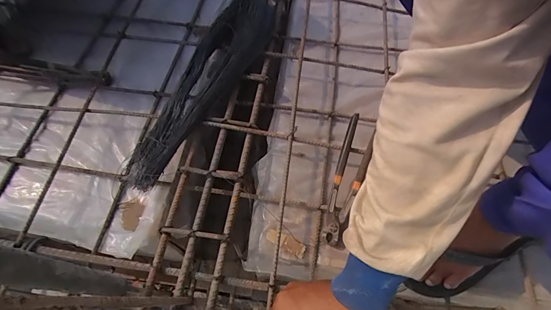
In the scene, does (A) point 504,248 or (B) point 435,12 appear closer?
(B) point 435,12

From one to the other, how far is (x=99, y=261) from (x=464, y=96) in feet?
1.632

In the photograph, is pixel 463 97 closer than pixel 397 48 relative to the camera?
Yes

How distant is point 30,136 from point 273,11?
0.533 m

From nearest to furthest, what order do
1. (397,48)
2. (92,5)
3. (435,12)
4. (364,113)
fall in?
1. (435,12)
2. (364,113)
3. (397,48)
4. (92,5)

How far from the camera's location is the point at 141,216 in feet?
1.709

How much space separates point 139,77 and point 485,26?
2.053 feet

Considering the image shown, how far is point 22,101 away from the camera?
1.957 ft

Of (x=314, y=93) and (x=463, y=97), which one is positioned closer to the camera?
(x=463, y=97)

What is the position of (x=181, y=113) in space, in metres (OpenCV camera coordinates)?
(-0.159, -0.070, 0.527)

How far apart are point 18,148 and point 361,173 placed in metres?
0.605

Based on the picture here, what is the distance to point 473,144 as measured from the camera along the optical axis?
0.275 m

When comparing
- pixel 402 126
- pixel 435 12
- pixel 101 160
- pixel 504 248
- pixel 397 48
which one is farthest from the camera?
pixel 397 48

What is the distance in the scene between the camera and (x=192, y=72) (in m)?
0.556

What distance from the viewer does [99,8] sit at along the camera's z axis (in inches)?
34.02

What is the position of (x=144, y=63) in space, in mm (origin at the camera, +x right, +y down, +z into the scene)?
(-273, -191, 645)

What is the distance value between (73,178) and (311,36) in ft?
1.830

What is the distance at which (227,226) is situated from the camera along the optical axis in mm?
467

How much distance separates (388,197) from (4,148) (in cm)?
64.1

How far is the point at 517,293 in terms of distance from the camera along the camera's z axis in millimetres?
484

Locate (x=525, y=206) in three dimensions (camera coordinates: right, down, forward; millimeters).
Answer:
(225, 46, 280)

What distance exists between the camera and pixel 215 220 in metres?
0.757

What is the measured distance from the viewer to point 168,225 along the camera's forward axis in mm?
462
